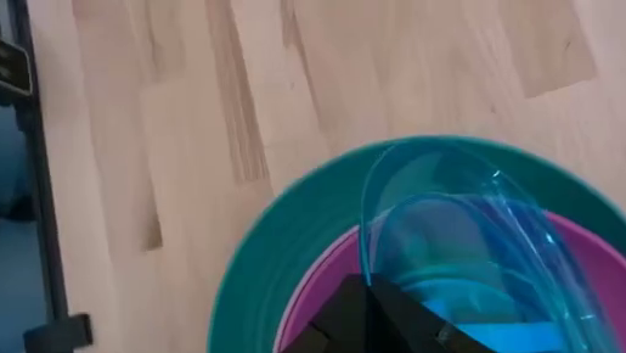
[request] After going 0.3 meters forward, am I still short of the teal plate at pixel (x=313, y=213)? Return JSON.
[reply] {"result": false}
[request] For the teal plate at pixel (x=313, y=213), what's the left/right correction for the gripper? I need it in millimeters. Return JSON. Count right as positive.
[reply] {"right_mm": -18}
